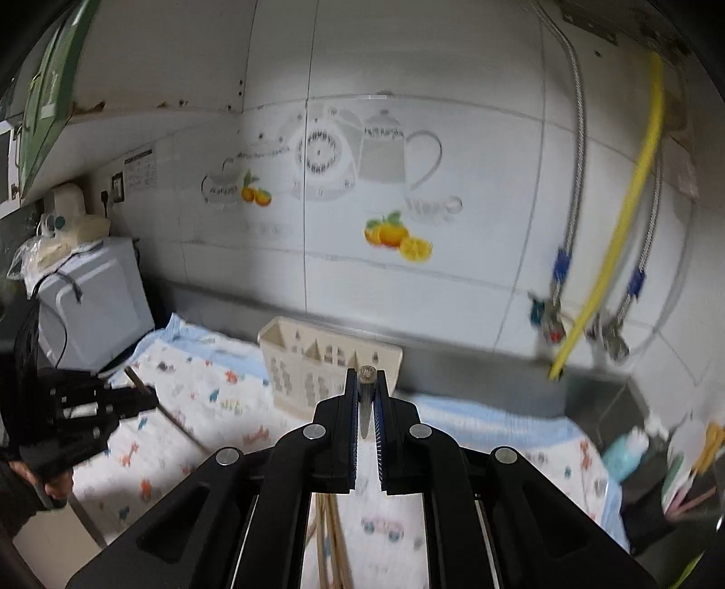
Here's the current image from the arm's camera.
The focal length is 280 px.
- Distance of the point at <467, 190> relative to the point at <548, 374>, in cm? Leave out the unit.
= 32.4
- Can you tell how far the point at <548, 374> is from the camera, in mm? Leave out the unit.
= 386
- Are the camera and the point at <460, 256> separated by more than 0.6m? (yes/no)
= No.
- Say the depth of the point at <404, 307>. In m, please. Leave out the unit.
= 0.438
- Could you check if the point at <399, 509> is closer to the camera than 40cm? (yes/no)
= Yes.
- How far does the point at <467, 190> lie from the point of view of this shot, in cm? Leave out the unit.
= 32.7
